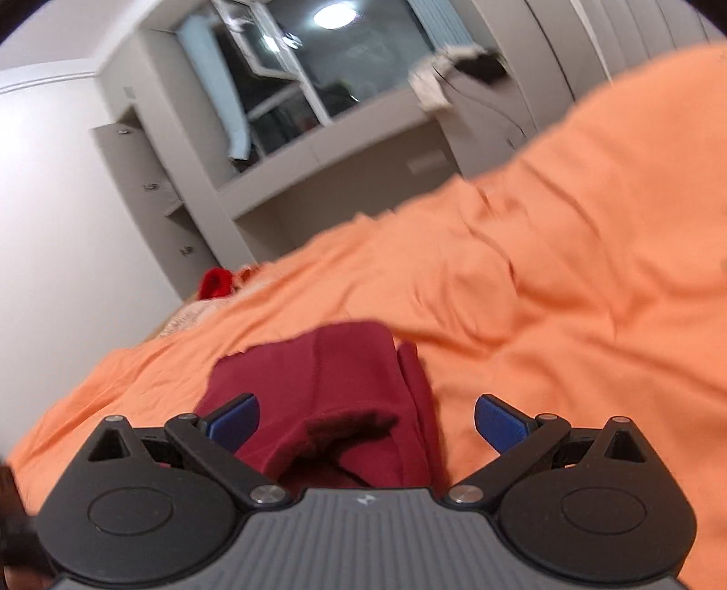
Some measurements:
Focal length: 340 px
Which is farther away in this picture, point (595,98) or point (423,195)? -> Point (423,195).
Point (117,232) is it farther from camera than point (310,237)? -> No.
Estimate how far point (276,241) lies from point (595,98) in the physical scene. No need to be exact. -> 2.3 m.
Identify the one closer to the camera: point (411,219) or point (153,166). -> Point (411,219).
I'd like the distance from the camera to point (276,241). No need to be exact. -> 2.3 m.
